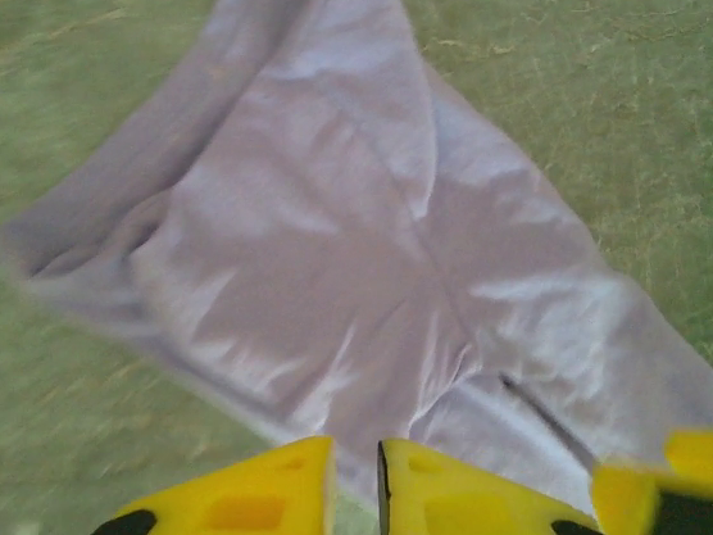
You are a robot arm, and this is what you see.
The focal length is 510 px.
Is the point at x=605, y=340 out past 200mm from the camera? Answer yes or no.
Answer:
yes
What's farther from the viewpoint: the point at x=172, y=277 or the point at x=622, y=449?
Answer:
The point at x=622, y=449 sits farther back.
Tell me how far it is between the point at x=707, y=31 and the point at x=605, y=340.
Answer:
Estimated: 200mm.
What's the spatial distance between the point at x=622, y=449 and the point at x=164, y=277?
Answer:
I get 305mm.
